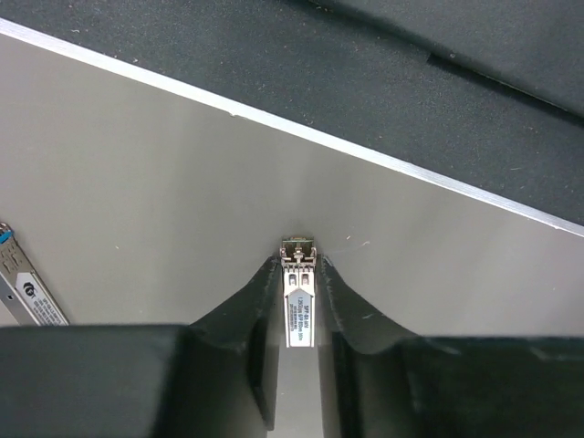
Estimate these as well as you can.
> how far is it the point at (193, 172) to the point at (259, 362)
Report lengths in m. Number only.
0.086
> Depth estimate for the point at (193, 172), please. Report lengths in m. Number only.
0.131
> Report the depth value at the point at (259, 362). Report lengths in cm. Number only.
6.4
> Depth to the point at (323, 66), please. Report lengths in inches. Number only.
4.6
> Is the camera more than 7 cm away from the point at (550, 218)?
Yes
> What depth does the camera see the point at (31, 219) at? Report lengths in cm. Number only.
14.0
